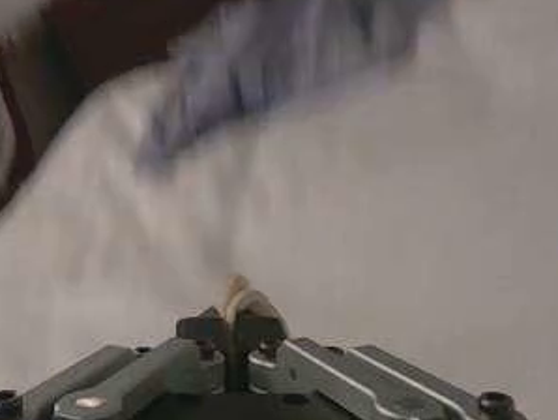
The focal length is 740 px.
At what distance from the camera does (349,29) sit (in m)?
1.021

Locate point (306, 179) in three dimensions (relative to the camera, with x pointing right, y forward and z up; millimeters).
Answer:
(25, 739, 32)

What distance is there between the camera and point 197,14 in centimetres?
285.4

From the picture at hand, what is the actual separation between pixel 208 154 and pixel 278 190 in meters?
0.230

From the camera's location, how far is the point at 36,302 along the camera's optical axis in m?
0.740

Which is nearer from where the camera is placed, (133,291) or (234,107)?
(133,291)

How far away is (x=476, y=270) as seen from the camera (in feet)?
1.639

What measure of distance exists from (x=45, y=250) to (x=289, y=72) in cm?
39.5

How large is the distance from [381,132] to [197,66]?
44.7cm

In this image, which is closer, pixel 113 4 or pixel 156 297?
pixel 156 297

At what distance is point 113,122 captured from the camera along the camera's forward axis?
135.1cm

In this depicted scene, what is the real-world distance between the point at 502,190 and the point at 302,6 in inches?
23.82

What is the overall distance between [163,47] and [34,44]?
0.546 meters

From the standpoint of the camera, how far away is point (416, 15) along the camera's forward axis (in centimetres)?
105.1

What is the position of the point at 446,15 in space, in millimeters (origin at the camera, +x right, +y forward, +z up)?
(229, 1036, 270)

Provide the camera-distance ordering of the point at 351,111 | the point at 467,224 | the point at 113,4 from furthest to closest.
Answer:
1. the point at 113,4
2. the point at 351,111
3. the point at 467,224

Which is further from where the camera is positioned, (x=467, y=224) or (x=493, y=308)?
(x=467, y=224)

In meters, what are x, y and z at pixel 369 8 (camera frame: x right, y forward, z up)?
(0.130, 1.073, 0.294)

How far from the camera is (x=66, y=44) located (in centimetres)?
292.0

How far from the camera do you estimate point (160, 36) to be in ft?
9.525

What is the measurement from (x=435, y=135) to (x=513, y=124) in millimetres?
75

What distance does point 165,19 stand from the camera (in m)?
2.869

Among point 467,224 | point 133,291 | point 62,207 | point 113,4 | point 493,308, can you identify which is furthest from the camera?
point 113,4
